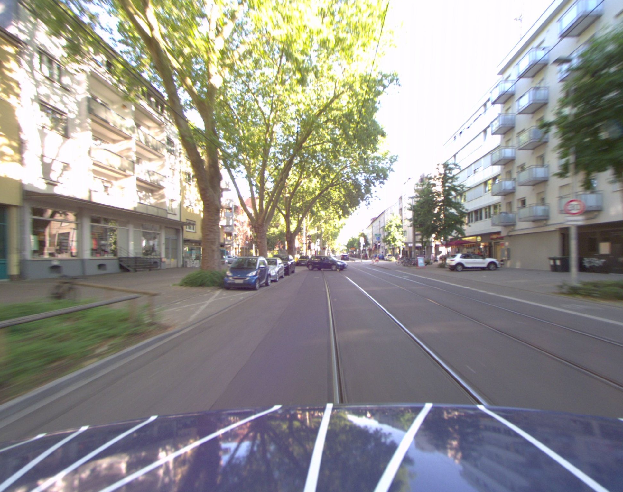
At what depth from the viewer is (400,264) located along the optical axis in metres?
35.9

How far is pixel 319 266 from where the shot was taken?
92.0ft

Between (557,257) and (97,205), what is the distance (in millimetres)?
30053

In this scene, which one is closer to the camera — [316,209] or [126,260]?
[126,260]

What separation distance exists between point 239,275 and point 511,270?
2126 centimetres

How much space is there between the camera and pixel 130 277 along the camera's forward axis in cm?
2004

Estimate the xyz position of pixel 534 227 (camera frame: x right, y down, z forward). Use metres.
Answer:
(17.17, -1.44, 21.44)

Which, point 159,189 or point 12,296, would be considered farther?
point 159,189

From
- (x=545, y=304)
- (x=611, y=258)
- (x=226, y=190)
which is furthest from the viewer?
(x=226, y=190)

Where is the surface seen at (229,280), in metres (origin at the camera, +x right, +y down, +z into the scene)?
(-3.50, 1.54, 13.04)

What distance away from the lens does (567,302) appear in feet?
30.5

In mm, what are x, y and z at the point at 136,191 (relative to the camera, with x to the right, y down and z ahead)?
(-15328, -4722, 27289)

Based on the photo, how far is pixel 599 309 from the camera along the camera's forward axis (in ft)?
26.4

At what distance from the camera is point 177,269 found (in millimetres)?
28212

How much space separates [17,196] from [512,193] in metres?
33.5

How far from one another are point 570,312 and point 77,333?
39.2ft

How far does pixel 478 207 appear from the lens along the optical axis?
30539mm

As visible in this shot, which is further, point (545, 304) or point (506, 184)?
point (506, 184)

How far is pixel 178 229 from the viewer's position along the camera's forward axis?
32.0 m

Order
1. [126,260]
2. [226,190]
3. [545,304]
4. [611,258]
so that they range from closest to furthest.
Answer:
[545,304], [611,258], [126,260], [226,190]

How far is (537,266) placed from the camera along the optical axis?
21344 mm

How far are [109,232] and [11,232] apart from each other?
732 cm

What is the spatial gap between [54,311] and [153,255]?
22.0 m
